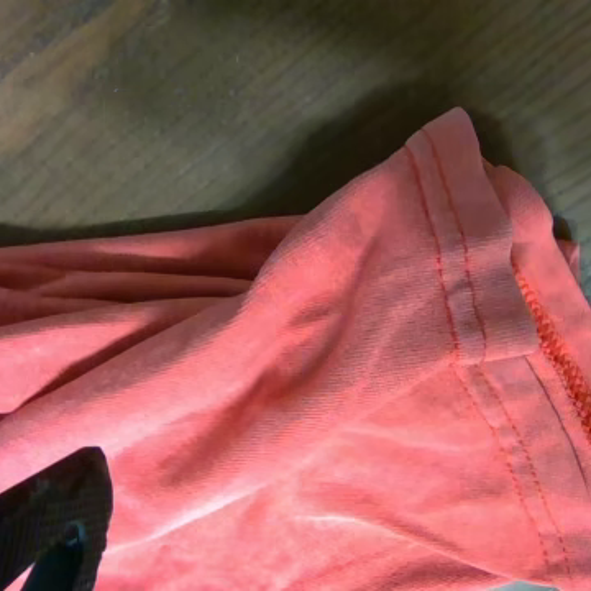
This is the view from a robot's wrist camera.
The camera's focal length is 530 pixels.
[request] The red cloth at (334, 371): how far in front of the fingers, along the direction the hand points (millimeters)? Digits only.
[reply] 42
